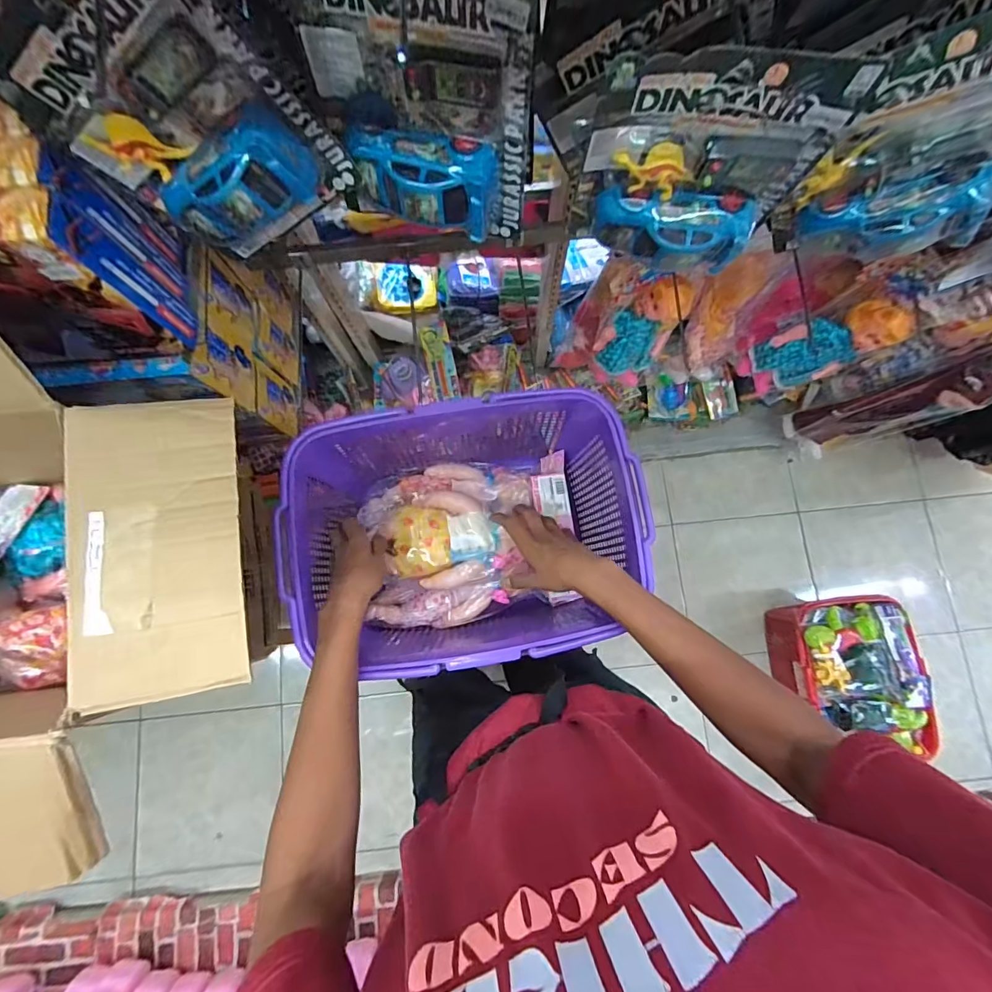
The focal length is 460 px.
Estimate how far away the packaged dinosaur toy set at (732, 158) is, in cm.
40.7
